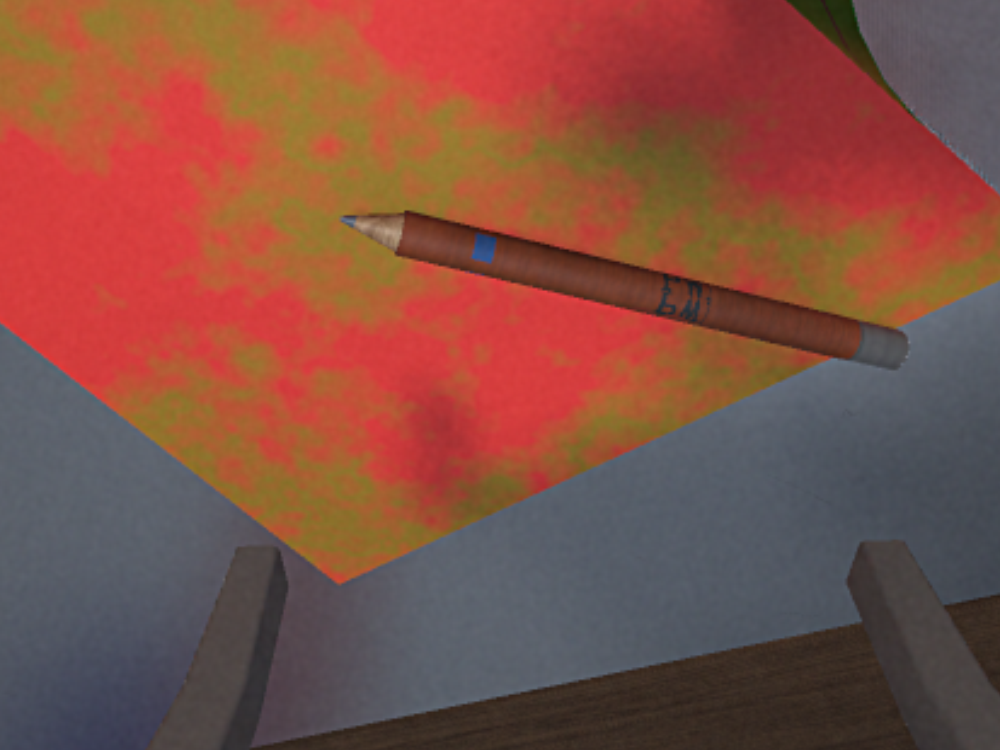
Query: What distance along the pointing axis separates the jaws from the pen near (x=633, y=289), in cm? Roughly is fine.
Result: 8
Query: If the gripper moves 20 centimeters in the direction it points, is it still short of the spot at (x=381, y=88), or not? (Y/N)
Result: N.
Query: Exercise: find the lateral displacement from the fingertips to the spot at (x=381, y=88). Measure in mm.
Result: left by 34
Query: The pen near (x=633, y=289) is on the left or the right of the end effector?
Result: right
